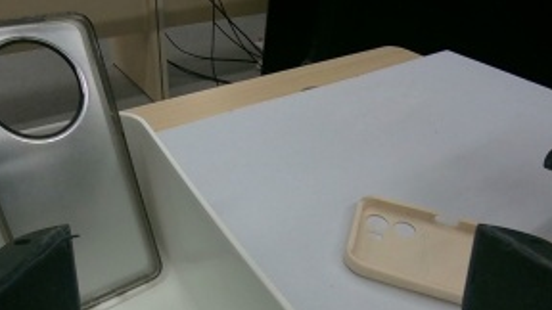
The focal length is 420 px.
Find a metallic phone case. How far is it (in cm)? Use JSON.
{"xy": [58, 177], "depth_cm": 23.4}
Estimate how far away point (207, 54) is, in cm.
225.9
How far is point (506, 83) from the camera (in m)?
0.547
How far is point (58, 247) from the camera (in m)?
0.084
